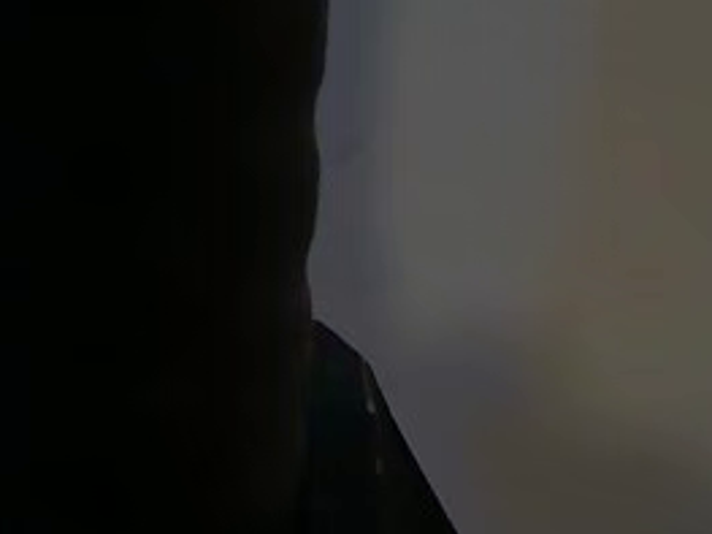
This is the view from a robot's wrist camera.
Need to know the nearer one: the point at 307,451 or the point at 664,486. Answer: The point at 307,451 is closer to the camera.
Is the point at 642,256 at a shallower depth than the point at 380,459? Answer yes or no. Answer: no
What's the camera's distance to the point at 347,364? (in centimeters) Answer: That's 8.3 cm.
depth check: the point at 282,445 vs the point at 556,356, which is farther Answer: the point at 556,356
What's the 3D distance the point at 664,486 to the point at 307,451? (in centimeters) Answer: About 15.2 cm apart.
